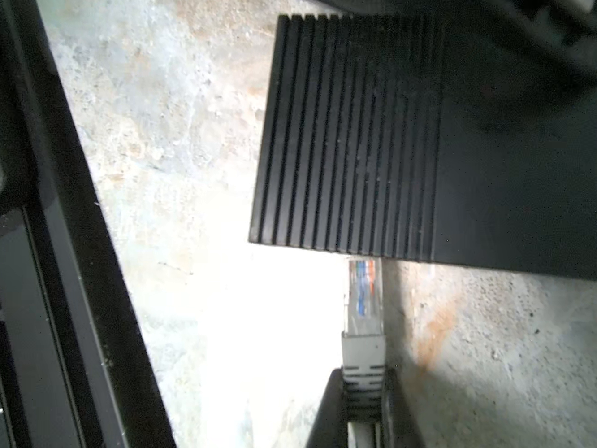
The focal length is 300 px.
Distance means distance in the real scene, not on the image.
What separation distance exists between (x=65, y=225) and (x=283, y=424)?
0.12 m

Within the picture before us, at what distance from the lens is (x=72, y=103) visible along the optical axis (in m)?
0.16

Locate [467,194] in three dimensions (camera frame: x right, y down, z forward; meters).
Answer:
(0.045, -0.007, 0.072)

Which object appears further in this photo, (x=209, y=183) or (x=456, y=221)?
(x=209, y=183)

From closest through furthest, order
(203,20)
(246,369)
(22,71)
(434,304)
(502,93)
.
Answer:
1. (502,93)
2. (434,304)
3. (246,369)
4. (203,20)
5. (22,71)

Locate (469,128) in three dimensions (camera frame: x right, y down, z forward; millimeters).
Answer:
(47, -24, 74)

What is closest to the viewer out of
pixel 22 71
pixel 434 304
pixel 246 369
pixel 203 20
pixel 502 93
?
pixel 502 93

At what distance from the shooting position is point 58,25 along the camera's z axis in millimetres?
169

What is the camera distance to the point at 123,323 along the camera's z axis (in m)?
0.14

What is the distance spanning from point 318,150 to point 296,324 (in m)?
0.06

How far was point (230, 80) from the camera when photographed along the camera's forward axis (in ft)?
0.43

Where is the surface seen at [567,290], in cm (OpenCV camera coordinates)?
(8.4, 2.0, 8.0)

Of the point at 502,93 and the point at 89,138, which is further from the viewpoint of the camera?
the point at 89,138

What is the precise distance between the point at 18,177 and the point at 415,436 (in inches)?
7.02

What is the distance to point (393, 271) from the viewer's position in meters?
0.10

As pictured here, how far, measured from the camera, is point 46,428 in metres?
0.14

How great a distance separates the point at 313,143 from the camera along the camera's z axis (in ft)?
0.30

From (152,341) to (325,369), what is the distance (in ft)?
0.23

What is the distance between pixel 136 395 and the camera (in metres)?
0.13

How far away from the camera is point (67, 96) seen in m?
0.16

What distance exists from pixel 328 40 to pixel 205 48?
0.07 meters

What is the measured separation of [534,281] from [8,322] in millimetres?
205
